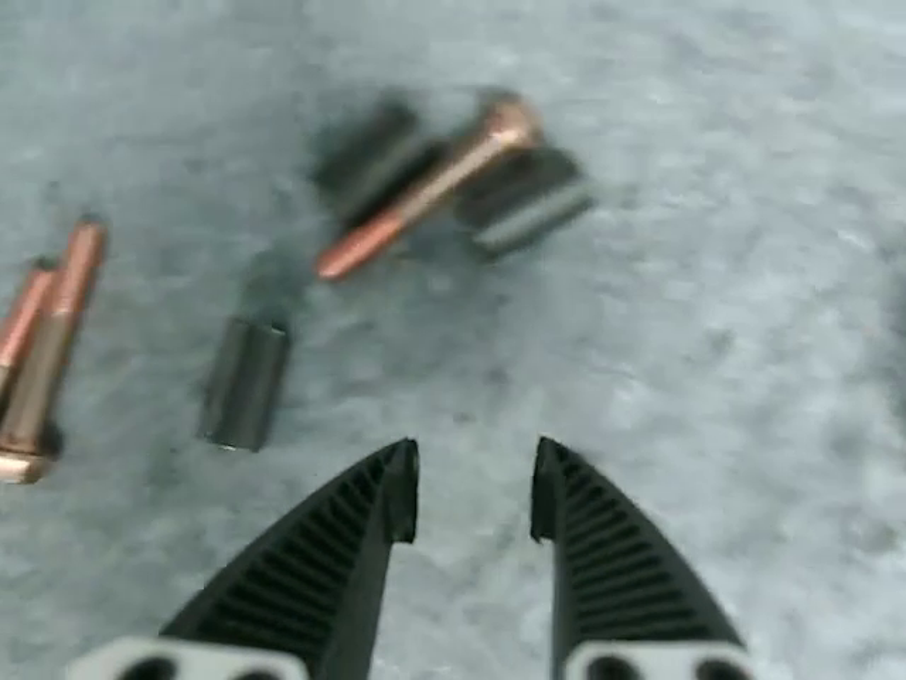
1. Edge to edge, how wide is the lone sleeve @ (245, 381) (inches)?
0.7
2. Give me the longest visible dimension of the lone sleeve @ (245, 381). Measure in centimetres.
3.6
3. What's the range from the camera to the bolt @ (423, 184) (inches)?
7.0
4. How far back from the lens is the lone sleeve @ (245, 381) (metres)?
0.173
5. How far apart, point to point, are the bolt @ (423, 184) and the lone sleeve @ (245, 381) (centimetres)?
7.3
